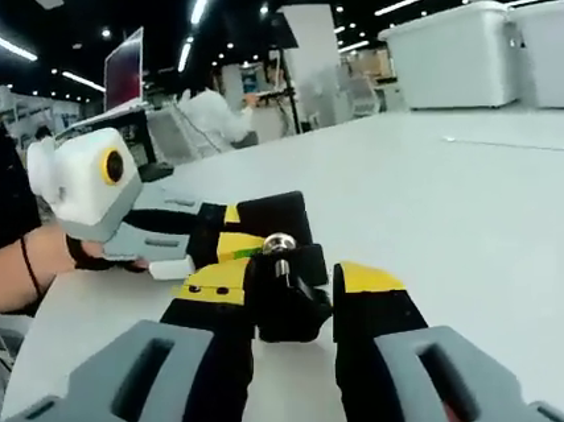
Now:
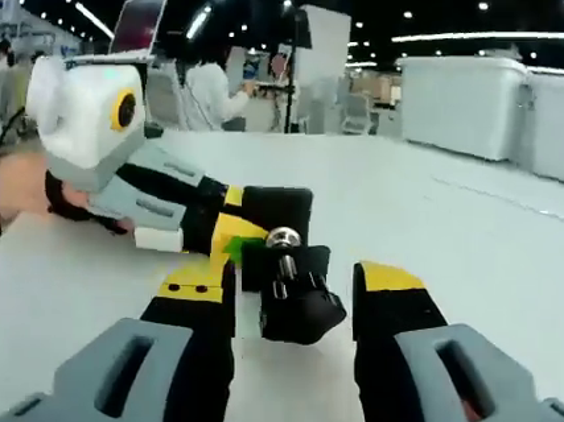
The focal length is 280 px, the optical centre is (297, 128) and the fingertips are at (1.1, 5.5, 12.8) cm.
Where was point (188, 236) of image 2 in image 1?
[196, 260]
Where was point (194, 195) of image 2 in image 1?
[196, 222]
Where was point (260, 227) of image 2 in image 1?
[259, 236]
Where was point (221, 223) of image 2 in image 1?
[222, 242]
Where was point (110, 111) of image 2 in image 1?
[100, 171]
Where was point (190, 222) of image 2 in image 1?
[195, 247]
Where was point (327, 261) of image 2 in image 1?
[322, 258]
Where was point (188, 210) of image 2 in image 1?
[191, 237]
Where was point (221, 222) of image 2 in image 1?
[222, 240]
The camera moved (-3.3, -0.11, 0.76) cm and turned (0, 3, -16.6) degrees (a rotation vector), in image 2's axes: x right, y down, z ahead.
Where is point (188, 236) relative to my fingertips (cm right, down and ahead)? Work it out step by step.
In image 1: (196, 260)
Lens distortion: too large to triangulate
Estimated depth: about 15.5 cm
Right of the camera: about -6.8 cm
Down from the camera: about 6.8 cm
From the fingertips = (right, down, depth) - fingertips = (-6.8, 6.8, 15.5) - (1.1, 5.5, 12.8) = (-7.9, 1.3, 2.7) cm
Between the fingers? no
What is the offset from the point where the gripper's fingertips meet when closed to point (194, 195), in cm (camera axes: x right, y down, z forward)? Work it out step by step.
In image 1: (196, 222)
Lens distortion: too large to triangulate
Estimated depth: about 18.0 cm
Right of the camera: about -7.1 cm
Down from the camera: about 4.7 cm
From the fingertips = (right, down, depth) - fingertips = (-7.1, 4.7, 18.0) - (1.1, 5.5, 12.8) = (-8.2, -0.8, 5.2) cm
Between the fingers? no
